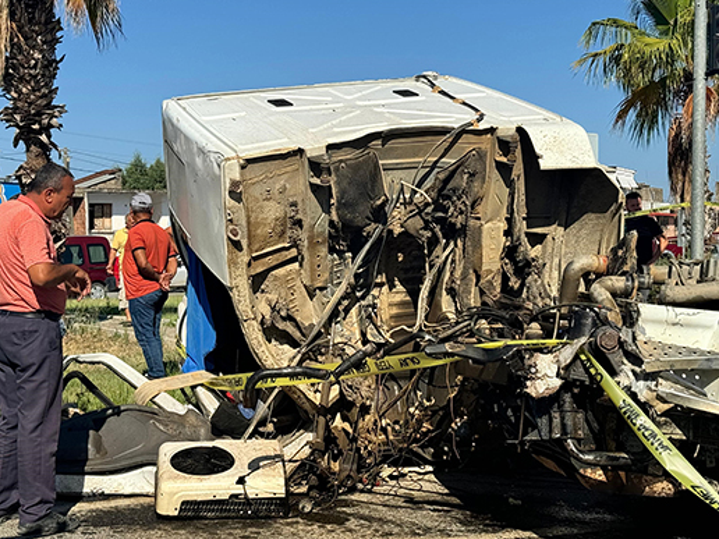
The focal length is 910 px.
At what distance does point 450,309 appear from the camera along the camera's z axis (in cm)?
600

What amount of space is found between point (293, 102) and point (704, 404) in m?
3.54

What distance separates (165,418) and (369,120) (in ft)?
7.49

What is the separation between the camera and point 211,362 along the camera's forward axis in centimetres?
673

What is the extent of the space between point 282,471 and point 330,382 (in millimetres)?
551

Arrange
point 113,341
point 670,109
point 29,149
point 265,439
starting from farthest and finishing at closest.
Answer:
point 670,109 → point 29,149 → point 113,341 → point 265,439

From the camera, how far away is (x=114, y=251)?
37.9 feet

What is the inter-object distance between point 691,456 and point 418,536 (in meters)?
1.39

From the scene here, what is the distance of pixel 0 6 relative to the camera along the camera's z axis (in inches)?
494

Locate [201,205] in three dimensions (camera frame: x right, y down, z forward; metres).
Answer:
(-0.98, -0.40, 5.66)

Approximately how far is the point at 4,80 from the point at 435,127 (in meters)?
9.31

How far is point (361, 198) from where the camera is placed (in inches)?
224

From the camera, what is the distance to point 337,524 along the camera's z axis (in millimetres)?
4821

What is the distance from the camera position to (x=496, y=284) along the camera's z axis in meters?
5.96

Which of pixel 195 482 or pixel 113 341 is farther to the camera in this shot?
pixel 113 341

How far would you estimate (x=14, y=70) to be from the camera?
1289 centimetres

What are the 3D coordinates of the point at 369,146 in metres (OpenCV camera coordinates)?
(0.07, -0.77, 5.69)

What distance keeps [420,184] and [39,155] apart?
8730 mm

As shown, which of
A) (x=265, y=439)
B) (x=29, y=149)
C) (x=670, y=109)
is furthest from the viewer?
(x=670, y=109)

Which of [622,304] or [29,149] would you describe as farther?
[29,149]

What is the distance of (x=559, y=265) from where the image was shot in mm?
6181

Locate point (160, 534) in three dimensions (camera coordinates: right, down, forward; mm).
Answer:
(-1000, 1333, 4596)

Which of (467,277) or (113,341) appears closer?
(467,277)
